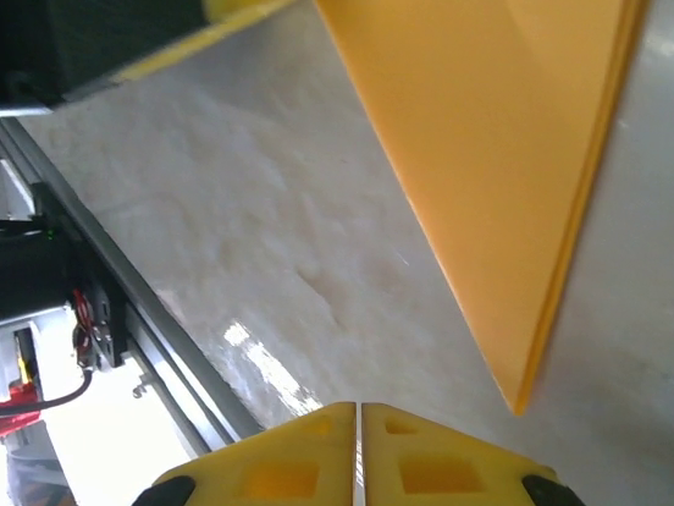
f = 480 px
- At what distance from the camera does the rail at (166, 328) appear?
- approximately 10.8 inches
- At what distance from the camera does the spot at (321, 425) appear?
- approximately 3.2 inches
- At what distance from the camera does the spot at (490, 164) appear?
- approximately 3.9 inches
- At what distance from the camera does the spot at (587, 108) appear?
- approximately 3.2 inches
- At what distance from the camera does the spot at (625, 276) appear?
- approximately 3.3 inches
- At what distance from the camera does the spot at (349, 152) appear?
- approximately 5.1 inches
